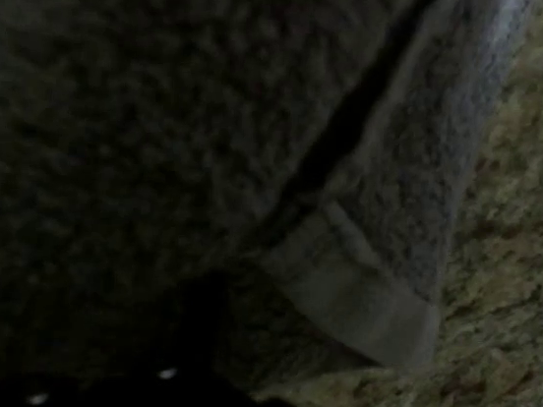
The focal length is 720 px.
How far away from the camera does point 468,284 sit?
262 millimetres

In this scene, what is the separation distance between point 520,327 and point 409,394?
5.1cm

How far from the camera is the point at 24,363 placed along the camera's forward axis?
126mm

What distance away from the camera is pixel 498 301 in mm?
271

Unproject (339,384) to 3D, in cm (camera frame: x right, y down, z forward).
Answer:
(2.6, 6.8, 26.8)

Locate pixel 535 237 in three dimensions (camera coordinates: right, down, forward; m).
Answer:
(0.096, 0.012, 0.260)

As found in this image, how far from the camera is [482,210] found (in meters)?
0.247

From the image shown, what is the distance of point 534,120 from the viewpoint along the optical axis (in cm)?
23.4

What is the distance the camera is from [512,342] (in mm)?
285

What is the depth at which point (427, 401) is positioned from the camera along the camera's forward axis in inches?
11.33

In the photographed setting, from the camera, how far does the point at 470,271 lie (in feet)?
0.850

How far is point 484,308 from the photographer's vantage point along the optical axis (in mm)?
270

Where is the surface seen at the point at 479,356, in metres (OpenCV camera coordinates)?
(0.083, 0.061, 0.283)
